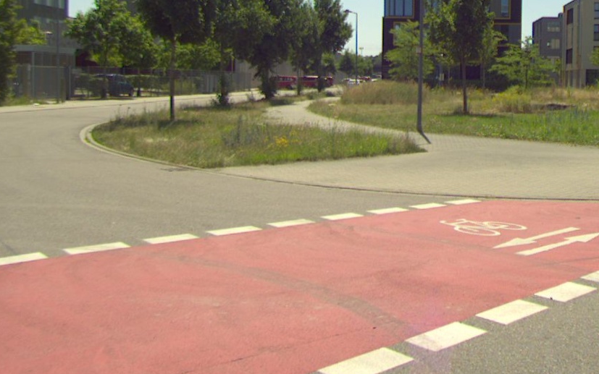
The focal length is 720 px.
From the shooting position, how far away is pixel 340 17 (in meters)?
63.4

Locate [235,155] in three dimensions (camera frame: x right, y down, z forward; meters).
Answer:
(-1.19, -0.61, 14.07)

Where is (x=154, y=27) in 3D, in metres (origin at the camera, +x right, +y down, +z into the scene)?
(-4.54, -4.86, 22.99)

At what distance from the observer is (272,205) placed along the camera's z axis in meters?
9.10

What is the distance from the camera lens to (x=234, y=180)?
1144 cm

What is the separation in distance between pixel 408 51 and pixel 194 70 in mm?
21062

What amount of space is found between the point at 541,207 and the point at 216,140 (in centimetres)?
839

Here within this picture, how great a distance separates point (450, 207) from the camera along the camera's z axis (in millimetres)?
8905

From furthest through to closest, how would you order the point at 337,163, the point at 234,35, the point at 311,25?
the point at 311,25
the point at 234,35
the point at 337,163

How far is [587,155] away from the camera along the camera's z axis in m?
13.9

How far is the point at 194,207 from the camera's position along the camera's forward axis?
29.3 ft

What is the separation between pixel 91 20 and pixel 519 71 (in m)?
40.3

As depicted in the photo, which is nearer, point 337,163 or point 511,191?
point 511,191

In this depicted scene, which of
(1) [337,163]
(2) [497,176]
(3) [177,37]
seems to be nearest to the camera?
(2) [497,176]

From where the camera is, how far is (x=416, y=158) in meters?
14.0

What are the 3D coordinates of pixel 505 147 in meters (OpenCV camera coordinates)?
(4.61, -0.82, 15.70)

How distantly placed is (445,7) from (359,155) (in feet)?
63.8

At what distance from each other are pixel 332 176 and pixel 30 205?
15.0 feet

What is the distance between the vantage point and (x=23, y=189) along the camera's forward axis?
10.4 meters

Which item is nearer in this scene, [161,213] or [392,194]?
[161,213]

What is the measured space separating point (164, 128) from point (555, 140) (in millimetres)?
10137

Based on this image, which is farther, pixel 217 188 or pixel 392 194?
pixel 217 188

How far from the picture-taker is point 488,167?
1246cm
